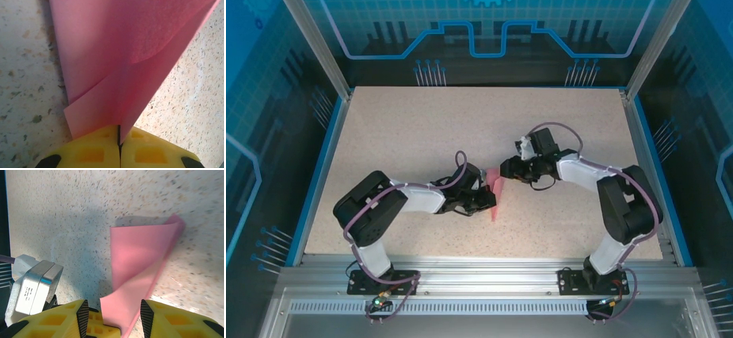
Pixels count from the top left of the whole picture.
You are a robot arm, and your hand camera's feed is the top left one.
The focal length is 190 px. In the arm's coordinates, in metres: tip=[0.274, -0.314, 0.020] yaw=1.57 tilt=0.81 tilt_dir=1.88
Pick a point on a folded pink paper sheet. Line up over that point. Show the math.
Folded pink paper sheet: at (132, 22)
Going straight down, the gripper lands at: (106, 126)
Offset right in the image ≈ 0.004 m
Offset up in the image ≈ 0.054 m
Image right, in the arm's axes = (cos(yaw), sin(yaw)) = (cos(1.57), sin(1.57)) = (0.001, 1.000)
Image up, in the arm's axes = (-sin(yaw), cos(yaw)) = (-1.000, 0.001)
Move = offset right × image right + offset up × image up = 0.004 × (0.001, 1.000) + 0.054 × (-1.000, 0.001) = (-0.054, 0.004) m
Target = tip + move = (0.274, -0.314) + (-0.054, 0.004) = (0.220, -0.310) m
Distance to move = √((-0.054)² + 0.004²) = 0.054 m
Lined up before the move (within 0.02 m)? 0.054 ≥ 0.02, so no
